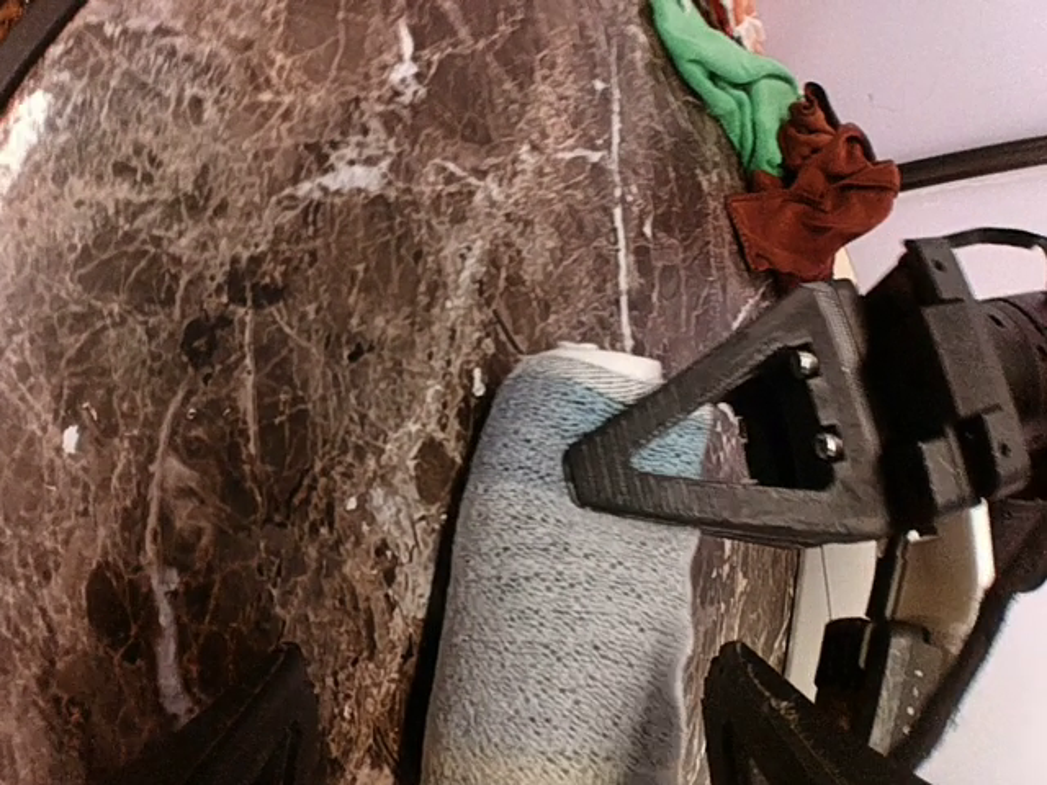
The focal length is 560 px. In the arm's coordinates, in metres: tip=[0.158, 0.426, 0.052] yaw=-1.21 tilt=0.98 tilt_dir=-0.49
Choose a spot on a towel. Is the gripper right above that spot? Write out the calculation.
Towel: at (565, 641)
Going straight down, the gripper lands at: (372, 629)
Error right in the image ≈ 0.020 m
Error up in the image ≈ 0.001 m
Image right, in the arm's axes = (cos(yaw), sin(yaw)) = (cos(-1.21), sin(-1.21)) = (0.353, -0.936)
Image up, in the arm's axes = (-sin(yaw), cos(yaw)) = (0.936, 0.353)
Move = error right × image right + error up × image up = 0.020 × (0.353, -0.936) + 0.001 × (0.936, 0.353) = (0.008, -0.018) m
New position = tip + move = (0.158, 0.426) + (0.008, -0.018) = (0.166, 0.408) m
Distance to move = √(0.008² + (-0.018)²) = 0.01970 m
Lined up (within 0.02 m)? 0.01970 < 0.02, so yes
